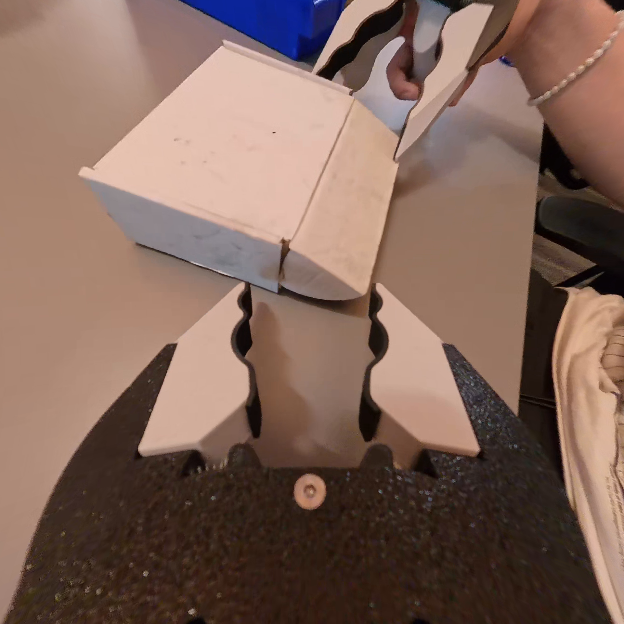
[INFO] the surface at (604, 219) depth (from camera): 12.8 inches
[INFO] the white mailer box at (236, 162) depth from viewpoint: 5.8 inches
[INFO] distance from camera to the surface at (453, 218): 9.3 inches
